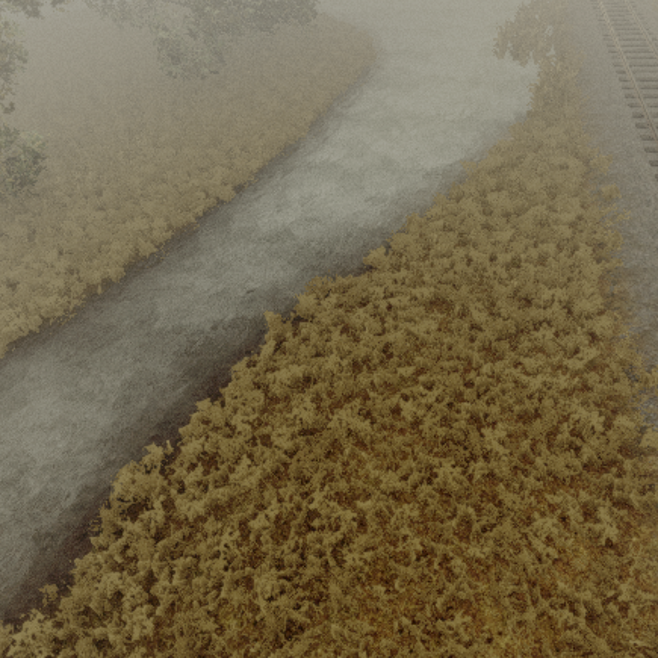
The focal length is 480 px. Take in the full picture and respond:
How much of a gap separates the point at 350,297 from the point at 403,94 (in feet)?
53.6

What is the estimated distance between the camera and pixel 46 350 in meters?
14.1

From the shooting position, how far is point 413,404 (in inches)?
428

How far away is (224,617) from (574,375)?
342 inches

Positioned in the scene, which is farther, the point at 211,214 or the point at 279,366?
the point at 211,214

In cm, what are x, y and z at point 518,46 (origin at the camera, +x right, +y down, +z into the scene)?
(1045, -1565, 2483)

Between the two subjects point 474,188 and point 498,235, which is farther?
point 474,188

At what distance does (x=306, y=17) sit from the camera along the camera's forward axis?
88.6 ft

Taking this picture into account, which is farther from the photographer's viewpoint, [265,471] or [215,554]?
[265,471]

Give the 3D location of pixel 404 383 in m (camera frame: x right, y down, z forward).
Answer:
(1.82, 1.23, 11.71)

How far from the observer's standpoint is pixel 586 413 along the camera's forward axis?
9.90m

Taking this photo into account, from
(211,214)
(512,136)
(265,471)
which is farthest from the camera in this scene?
(512,136)

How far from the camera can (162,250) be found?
1667 cm

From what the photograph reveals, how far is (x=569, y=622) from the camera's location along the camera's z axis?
8174 millimetres

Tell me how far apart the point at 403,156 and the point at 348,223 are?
5.23 m

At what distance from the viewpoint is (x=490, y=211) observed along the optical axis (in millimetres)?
15732

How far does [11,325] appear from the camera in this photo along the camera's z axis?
1401 cm

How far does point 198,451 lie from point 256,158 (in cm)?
1372

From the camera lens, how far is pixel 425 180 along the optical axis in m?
18.0

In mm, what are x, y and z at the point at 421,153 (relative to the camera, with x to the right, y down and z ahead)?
(3917, -7480, 19651)

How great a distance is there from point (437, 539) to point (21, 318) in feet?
40.9

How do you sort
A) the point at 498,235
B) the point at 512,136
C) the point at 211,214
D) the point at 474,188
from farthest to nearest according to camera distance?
the point at 512,136, the point at 211,214, the point at 474,188, the point at 498,235

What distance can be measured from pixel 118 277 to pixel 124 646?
35.0ft
